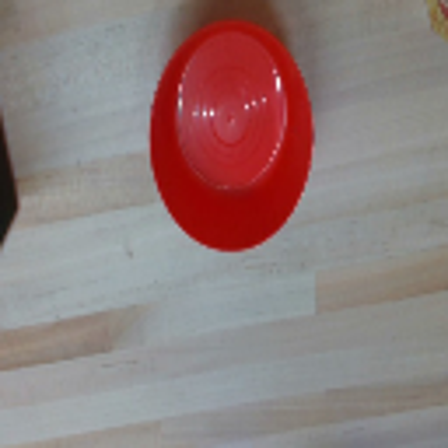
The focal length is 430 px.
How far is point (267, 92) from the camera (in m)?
0.329
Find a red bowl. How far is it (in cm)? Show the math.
Pixel: (232, 134)
Opposite edges: (152, 136), (313, 136)
Apparent span = 313 − 152 = 161 px
Real span ≈ 11.9 cm
Distance = focal length × real span / apparent span = 430 × 11.9 / 161 = 31.8 cm
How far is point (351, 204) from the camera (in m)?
0.366
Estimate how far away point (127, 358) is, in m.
0.423
